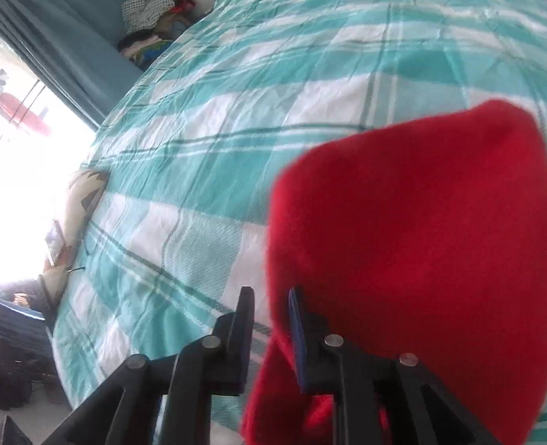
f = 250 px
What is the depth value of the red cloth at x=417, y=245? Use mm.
114 millimetres.

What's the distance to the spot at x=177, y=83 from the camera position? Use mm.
485 millimetres.

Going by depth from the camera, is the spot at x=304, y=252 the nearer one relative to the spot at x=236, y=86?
Yes.

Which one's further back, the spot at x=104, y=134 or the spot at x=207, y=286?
The spot at x=104, y=134.

